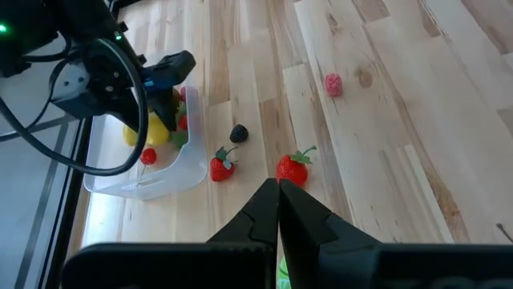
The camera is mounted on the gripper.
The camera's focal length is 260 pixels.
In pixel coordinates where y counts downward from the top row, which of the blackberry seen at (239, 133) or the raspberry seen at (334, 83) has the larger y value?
the blackberry
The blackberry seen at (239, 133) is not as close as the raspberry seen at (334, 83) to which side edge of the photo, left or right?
right
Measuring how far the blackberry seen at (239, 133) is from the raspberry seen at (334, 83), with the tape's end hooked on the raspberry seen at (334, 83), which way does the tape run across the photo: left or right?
left
